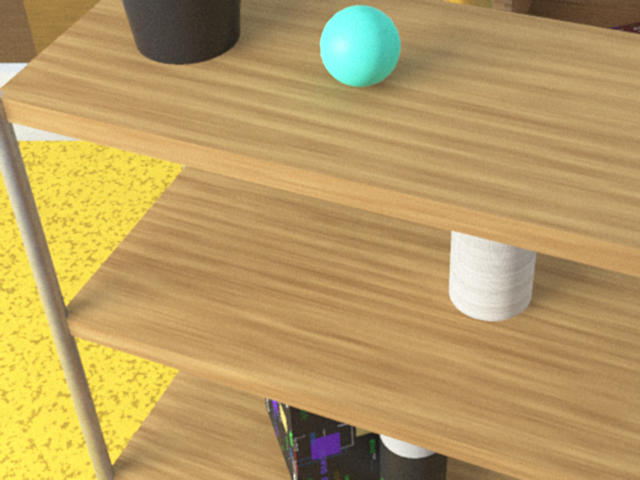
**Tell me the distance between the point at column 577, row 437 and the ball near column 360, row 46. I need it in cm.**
23.8

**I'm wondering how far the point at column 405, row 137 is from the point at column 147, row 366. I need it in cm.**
63.9

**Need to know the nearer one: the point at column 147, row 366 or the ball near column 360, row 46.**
ball near column 360, row 46

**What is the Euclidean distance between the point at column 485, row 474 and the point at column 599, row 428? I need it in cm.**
19.0

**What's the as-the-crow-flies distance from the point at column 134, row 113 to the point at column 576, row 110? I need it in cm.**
21.7

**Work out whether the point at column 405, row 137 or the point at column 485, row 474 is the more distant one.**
point at column 485, row 474

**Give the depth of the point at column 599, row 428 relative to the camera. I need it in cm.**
57.8

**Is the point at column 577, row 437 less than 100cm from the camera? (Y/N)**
Y

